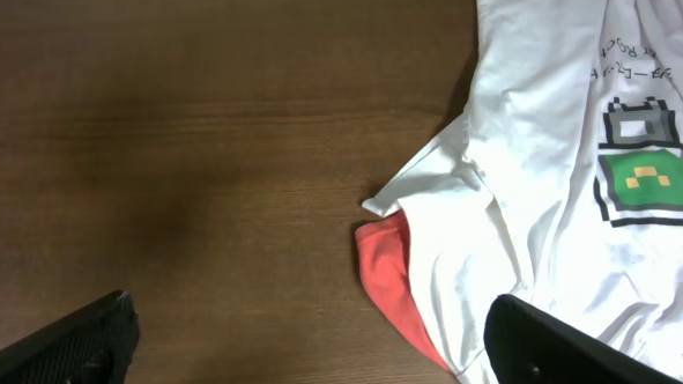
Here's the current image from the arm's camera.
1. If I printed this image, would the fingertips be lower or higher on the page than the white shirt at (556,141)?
Lower
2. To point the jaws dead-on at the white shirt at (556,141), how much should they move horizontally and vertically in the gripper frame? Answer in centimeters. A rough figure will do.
right: 22 / down: 4
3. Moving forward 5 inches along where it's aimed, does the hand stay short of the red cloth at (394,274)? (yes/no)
Yes
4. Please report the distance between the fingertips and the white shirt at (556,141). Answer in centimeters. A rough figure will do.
34
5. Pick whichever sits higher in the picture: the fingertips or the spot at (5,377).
The fingertips
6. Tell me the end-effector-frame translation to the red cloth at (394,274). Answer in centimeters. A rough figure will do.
right: 7 / down: 13 / forward: 18
